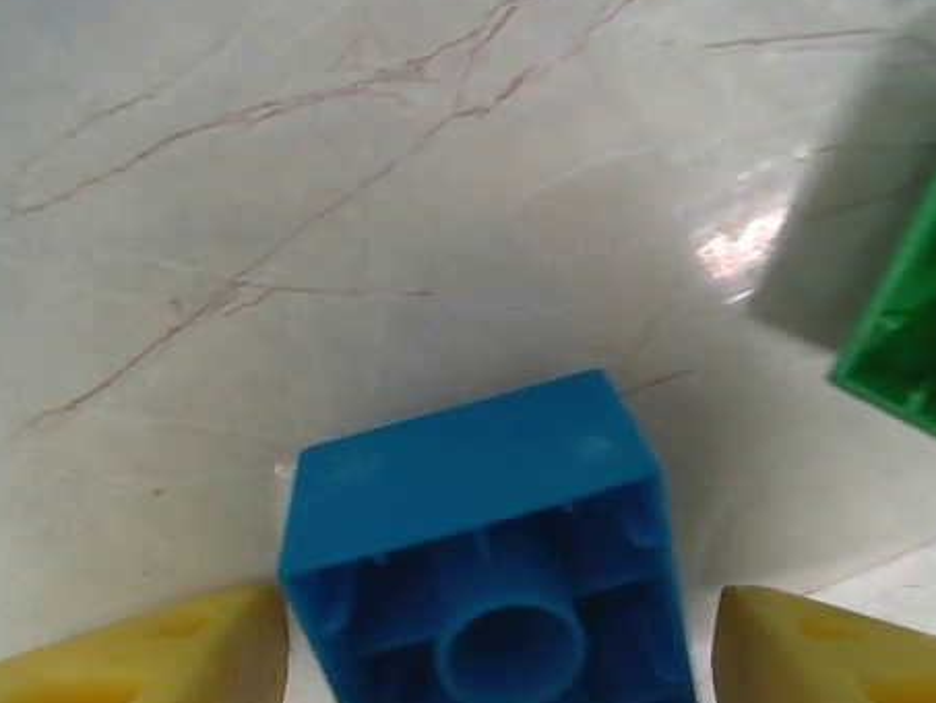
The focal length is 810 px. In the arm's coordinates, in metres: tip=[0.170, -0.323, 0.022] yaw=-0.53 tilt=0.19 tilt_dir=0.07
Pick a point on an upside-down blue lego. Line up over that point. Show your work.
Upside-down blue lego: pixel (490, 619)
Where the gripper would land: (501, 630)
Offset right in the image ≈ -0.003 m
Offset up in the image ≈ 0.012 m
Image right, in the arm's axes = (cos(yaw), sin(yaw)) = (cos(-0.53), sin(-0.53)) = (0.863, -0.506)
Image up, in the arm's axes = (-sin(yaw), cos(yaw)) = (0.506, 0.863)
Move = offset right * image right + offset up * image up = -0.003 * (0.863, -0.506) + 0.012 * (0.506, 0.863) = (0.003, 0.012) m
Goal = tip + move = (0.170, -0.323) + (0.003, 0.012) = (0.173, -0.311) m
Length of the move = sqrt(0.003^2 + 0.012^2) = 0.012 m
Lined up to begin with (within 0.02 m)? 0.012 < 0.02, so yes
